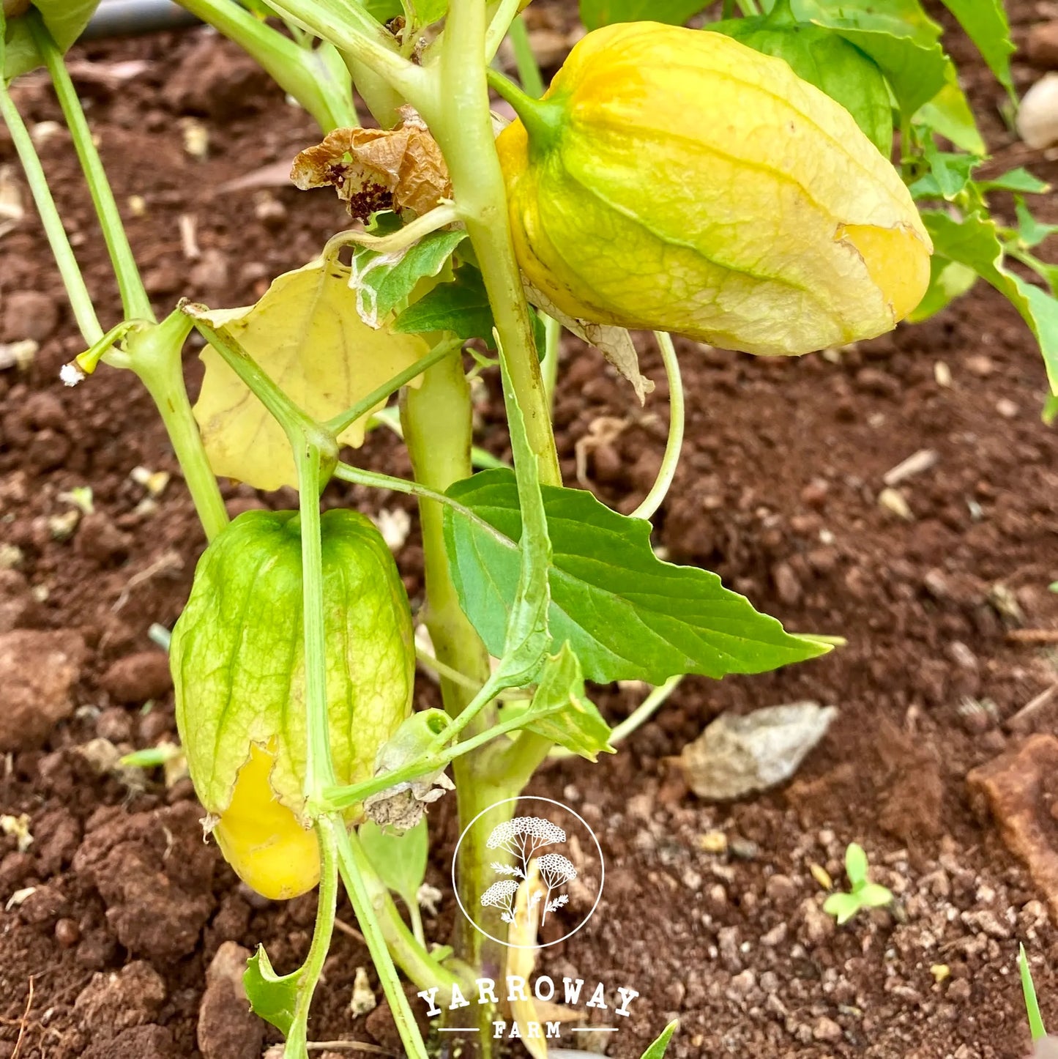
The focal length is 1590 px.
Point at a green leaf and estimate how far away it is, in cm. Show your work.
Position in the image: (607, 591)
Edges: (445, 524), (826, 652)
Span in pixels = √((826 − 445)² + (652 − 524)²) = 402 px
Real span ≈ 5.9 cm
Depth = focal length × real span / span in pixels = 1590 × 5.9 / 402 = 23.3 cm
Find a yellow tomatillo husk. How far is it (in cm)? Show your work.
Position in the image: (706, 197)
Edges: (512, 124), (925, 280)
Span in pixels = √((925 − 512)² + (280 − 124)²) = 441 px
Real span ≈ 5.8 cm
Depth = focal length × real span / span in pixels = 1590 × 5.8 / 441 = 20.9 cm
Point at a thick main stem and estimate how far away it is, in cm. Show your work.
Position in the image: (455, 633)
Edges: (433, 368), (486, 1041)
Span in pixels = √((486 − 433)² + (1041 − 368)²) = 675 px
Real span ≈ 11.4 cm
Depth = focal length × real span / span in pixels = 1590 × 11.4 / 675 = 26.9 cm
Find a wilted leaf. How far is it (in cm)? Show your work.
Position in the image: (299, 365)
Edges: (210, 464), (356, 294)
Span in pixels = √((356 − 210)² + (464 − 294)²) = 224 px
Real span ≈ 3.8 cm
Depth = focal length × real span / span in pixels = 1590 × 3.8 / 224 = 27.0 cm
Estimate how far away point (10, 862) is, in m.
0.329
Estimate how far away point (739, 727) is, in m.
0.363
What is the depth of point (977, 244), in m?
0.254
